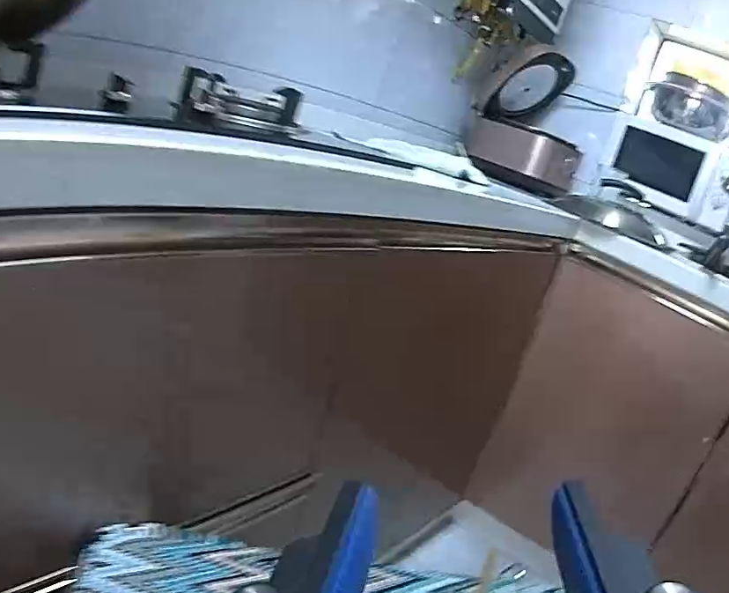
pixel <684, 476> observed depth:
0.90 metres.
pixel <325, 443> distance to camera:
0.67 metres.
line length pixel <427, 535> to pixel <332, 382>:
0.72 metres.
